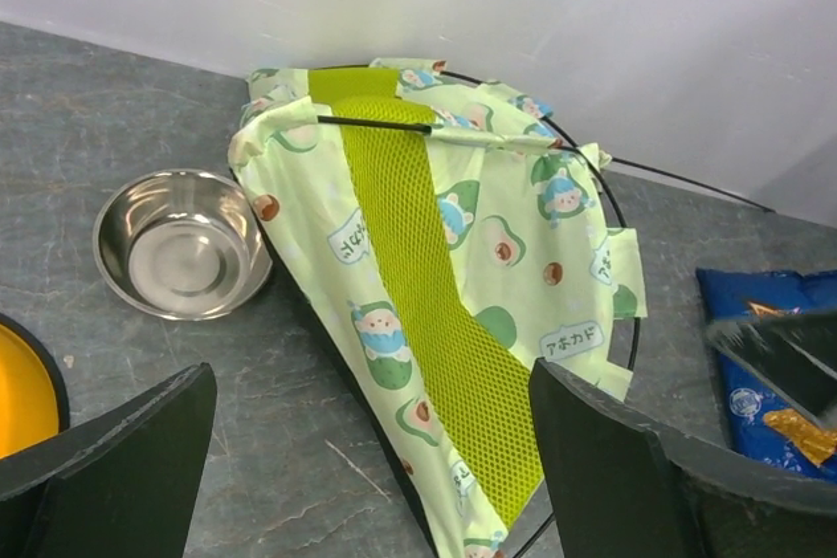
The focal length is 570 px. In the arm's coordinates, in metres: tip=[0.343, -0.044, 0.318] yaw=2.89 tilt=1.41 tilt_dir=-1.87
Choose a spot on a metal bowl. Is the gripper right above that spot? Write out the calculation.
Metal bowl: pixel (182, 257)
Where the gripper would land: (252, 539)
Gap right in the image ≈ -0.084 m
Gap up in the image ≈ 0.216 m
Image right, in the arm's axes = (cos(yaw), sin(yaw)) = (cos(2.89), sin(2.89)) = (-0.969, 0.249)
Image up, in the arm's axes = (-sin(yaw), cos(yaw)) = (-0.249, -0.969)
Move = gap right * image right + gap up * image up = -0.084 * (-0.969, 0.249) + 0.216 * (-0.249, -0.969) = (0.028, -0.230) m
Goal = tip + move = (0.343, -0.044) + (0.028, -0.230) = (0.371, -0.274) m
Length of the move = sqrt(0.028^2 + (-0.230)^2) = 0.232 m
Lined up (within 0.02 m)? 0.232 >= 0.02, so no
